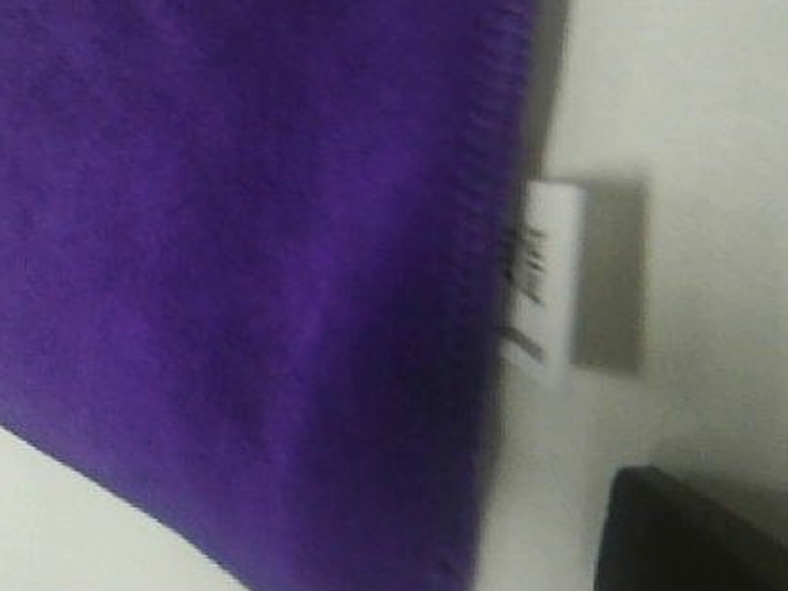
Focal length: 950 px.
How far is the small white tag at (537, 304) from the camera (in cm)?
11.8
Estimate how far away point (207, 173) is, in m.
0.144
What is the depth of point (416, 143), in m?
0.119
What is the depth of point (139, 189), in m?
0.154
